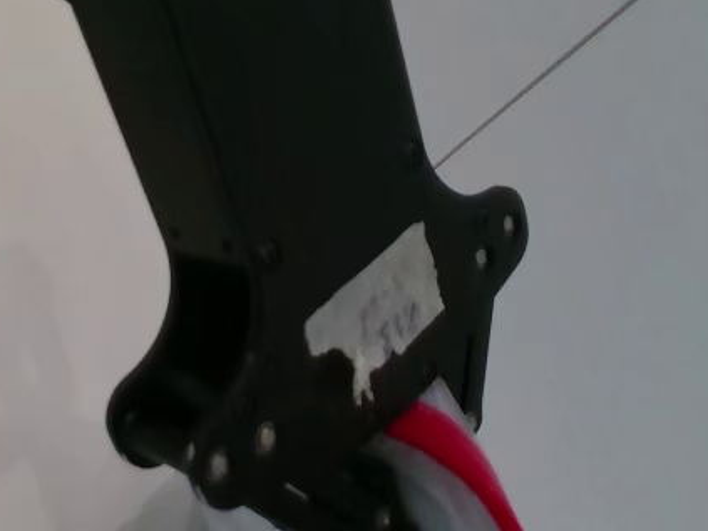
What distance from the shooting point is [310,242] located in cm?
14.6

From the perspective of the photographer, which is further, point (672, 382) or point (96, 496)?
point (672, 382)

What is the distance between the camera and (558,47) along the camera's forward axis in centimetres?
51.0

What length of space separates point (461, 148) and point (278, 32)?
1.329 ft

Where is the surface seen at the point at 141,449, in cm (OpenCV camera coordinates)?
(-3.2, 2.7, 15.0)

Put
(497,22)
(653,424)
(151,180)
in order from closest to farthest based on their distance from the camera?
(151,180) → (653,424) → (497,22)

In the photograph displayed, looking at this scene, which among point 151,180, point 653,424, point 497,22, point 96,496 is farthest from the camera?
point 497,22

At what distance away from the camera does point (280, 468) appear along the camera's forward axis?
14.9 centimetres

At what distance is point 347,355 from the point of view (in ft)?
0.507

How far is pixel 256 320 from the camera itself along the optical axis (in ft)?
0.466

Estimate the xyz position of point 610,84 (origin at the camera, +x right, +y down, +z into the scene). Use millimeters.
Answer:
(121, -86, 487)

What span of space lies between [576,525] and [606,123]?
18.6 cm

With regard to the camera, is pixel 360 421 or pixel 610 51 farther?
pixel 610 51

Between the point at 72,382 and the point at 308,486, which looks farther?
the point at 72,382

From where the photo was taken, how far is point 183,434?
0.146 meters

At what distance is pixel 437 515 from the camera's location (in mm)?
176

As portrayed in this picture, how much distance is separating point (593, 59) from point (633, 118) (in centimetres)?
4.1

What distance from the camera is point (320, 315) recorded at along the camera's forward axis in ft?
0.490

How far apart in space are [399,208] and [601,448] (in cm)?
30.8

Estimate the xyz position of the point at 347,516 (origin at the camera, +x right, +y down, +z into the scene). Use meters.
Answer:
(-0.001, 0.043, 0.171)

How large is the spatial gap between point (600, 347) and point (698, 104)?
0.378ft

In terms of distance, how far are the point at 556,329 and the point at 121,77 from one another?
14.09 inches

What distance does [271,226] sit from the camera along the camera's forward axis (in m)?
0.141
